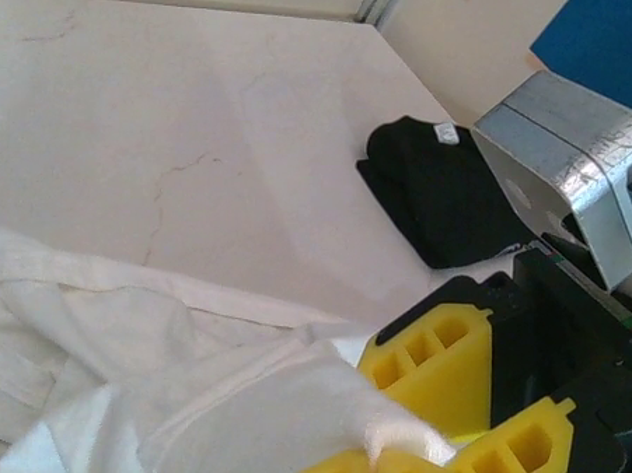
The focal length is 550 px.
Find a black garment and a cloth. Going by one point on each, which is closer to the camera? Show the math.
Black garment: pixel (439, 192), depth ≈ 56.4 cm
Cloth: pixel (156, 396), depth ≈ 23.4 cm
Depths: 23.4 < 56.4
Closer: cloth
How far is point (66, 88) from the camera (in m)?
0.46
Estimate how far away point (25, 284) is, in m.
0.32
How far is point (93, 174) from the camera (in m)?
0.42
